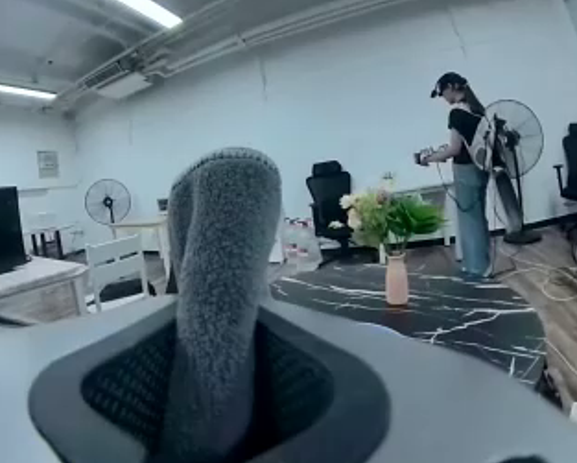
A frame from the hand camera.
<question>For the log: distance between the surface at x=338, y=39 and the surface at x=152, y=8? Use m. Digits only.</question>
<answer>2.22</answer>
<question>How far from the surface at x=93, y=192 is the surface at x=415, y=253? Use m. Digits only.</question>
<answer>4.89</answer>
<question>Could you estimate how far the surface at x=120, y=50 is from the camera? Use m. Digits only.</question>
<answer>2.95</answer>
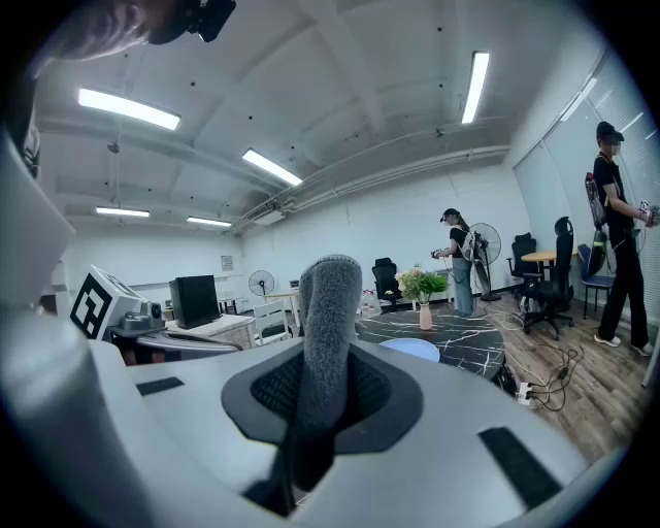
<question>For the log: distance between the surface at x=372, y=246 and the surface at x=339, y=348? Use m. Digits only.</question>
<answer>3.43</answer>
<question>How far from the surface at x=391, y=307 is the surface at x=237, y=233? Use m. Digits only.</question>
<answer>5.69</answer>
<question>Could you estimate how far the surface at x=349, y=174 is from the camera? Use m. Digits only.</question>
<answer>3.27</answer>
